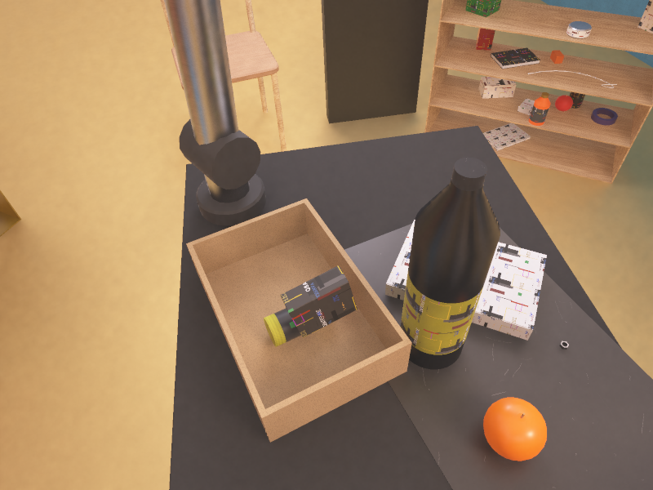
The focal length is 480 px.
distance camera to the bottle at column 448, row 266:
48.9cm
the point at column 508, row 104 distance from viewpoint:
232.5cm
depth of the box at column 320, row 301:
59.6cm
